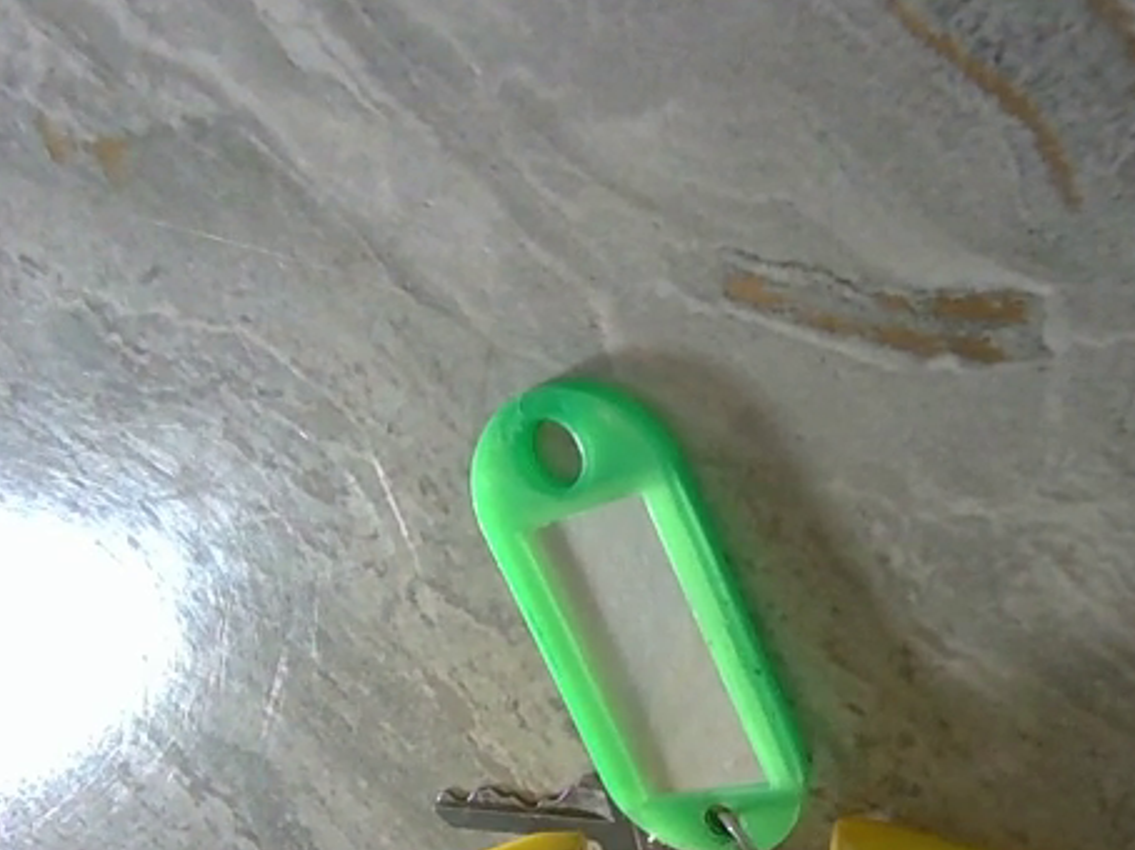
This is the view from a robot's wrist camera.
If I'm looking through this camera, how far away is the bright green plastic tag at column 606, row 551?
That's 3.5 inches.
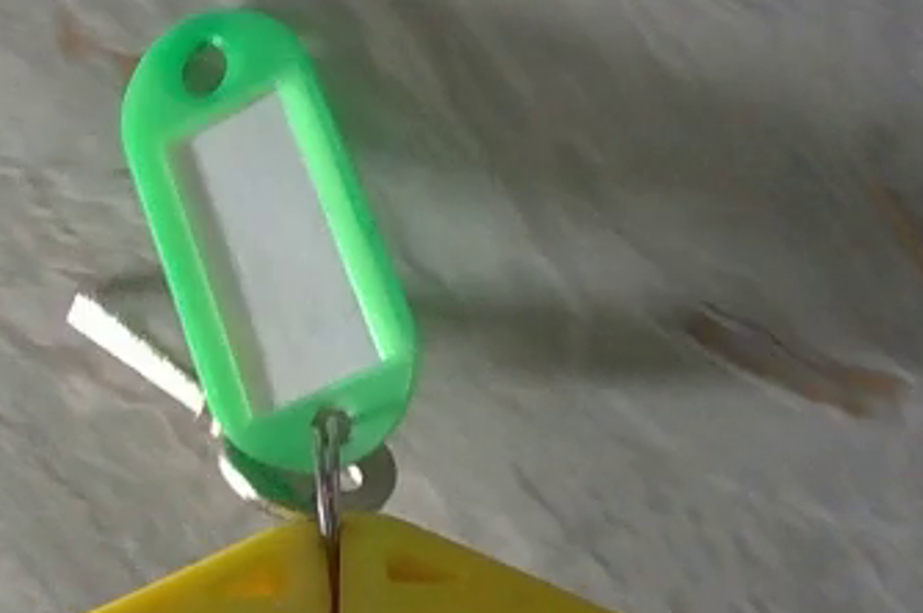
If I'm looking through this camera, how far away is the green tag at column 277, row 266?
That's 4.1 inches.
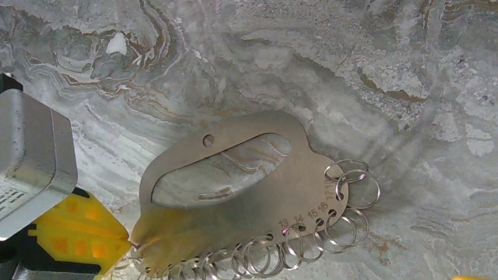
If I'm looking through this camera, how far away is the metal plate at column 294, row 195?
That's 7.6 inches.
